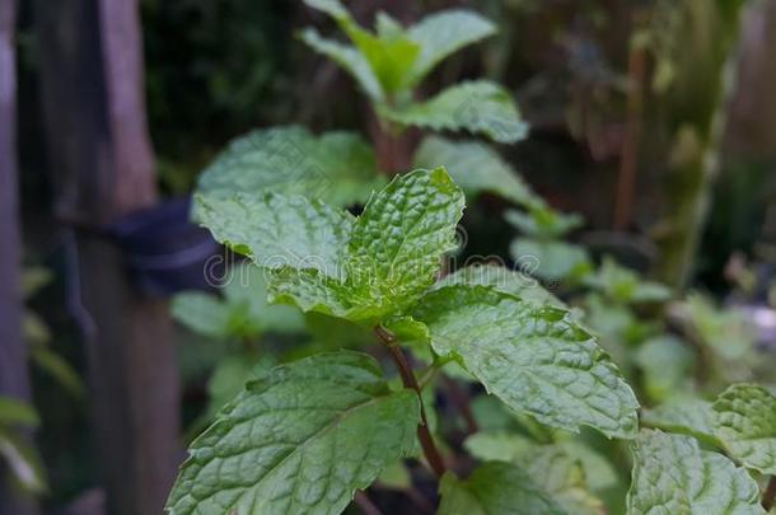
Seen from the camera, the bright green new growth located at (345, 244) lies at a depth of 0.214m.
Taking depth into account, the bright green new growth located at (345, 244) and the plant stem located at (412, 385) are 0.032m apart.
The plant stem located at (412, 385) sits 0.207m from the camera.
